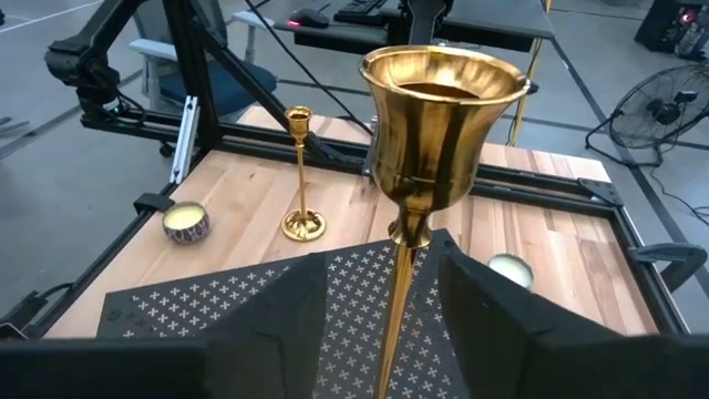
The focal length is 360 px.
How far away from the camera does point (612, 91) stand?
9.931 ft

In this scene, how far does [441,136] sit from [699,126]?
3639 millimetres

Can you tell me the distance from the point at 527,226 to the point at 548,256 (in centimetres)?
6.3

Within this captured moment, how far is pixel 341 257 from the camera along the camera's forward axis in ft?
1.12

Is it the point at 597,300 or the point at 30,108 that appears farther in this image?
the point at 30,108

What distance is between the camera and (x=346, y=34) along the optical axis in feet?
3.39

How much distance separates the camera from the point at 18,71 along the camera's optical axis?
2708mm

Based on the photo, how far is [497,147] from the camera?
0.74 m

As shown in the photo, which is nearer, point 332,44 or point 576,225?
point 576,225

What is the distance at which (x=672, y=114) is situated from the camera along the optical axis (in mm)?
2070

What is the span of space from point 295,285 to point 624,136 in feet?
9.21

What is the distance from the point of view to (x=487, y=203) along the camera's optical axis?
616mm

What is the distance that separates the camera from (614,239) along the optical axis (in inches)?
22.28

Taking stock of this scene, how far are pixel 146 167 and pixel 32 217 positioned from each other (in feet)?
1.76

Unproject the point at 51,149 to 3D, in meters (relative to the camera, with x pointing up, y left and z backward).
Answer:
(0.307, 1.717, -2.035)

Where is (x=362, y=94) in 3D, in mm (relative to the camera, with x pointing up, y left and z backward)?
(817, -87, -2714)

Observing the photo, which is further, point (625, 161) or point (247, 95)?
point (625, 161)

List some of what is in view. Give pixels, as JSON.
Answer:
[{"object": "stem", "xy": [401, 299]}]
